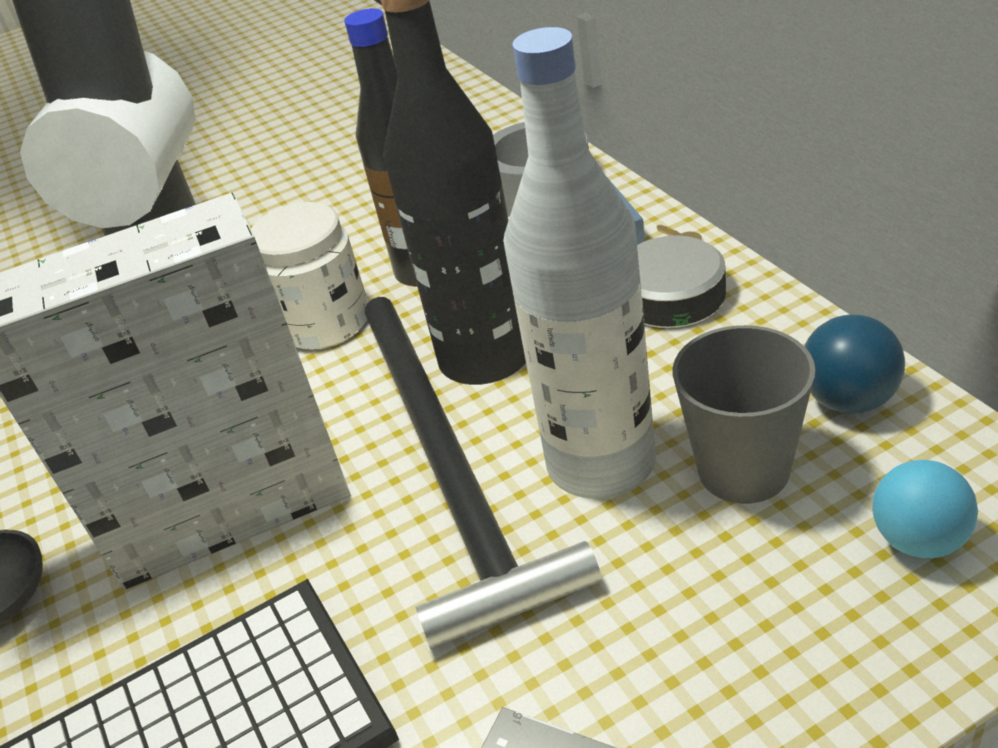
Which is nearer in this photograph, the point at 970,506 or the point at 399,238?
the point at 970,506

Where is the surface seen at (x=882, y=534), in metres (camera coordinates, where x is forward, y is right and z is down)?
(0.599, 0.223, 0.094)

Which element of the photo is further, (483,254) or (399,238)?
(399,238)

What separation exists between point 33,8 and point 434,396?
0.415 metres

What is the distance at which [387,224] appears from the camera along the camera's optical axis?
869mm

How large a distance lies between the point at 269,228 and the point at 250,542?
25.9cm

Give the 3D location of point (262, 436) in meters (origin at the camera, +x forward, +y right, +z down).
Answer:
(0.662, -0.152, 0.040)

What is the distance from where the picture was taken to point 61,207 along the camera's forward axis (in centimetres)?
85.5

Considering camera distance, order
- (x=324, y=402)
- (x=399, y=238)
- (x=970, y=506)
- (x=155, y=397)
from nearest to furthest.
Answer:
(x=970, y=506) < (x=155, y=397) < (x=324, y=402) < (x=399, y=238)

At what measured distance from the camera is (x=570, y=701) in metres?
0.573

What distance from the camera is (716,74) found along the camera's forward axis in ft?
9.655

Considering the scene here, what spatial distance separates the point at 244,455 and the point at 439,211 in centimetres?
20.5

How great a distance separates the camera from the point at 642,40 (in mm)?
3197

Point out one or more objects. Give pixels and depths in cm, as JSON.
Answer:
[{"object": "bottle", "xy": [577, 288], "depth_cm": 57.2}, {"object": "box", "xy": [165, 390], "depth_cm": 61.5}]

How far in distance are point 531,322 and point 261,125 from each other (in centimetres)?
72.3

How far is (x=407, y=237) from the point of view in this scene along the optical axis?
2.375 feet

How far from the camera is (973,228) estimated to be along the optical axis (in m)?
2.208

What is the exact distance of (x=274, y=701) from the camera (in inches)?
23.01
